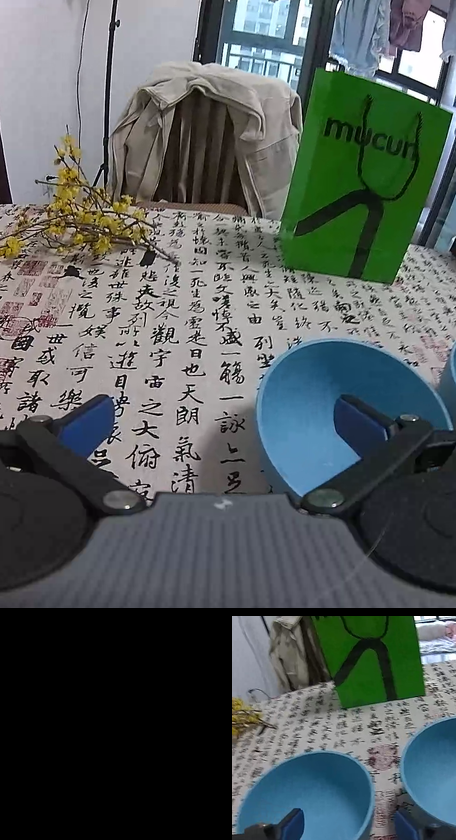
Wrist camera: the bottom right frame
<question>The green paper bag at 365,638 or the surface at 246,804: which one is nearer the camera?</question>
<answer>That's the surface at 246,804.</answer>
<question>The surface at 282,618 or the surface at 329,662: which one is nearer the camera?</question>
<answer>That's the surface at 329,662.</answer>
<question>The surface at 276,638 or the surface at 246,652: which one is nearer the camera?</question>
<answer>That's the surface at 276,638.</answer>
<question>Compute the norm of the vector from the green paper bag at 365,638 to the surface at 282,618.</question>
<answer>0.87 m or so.</answer>
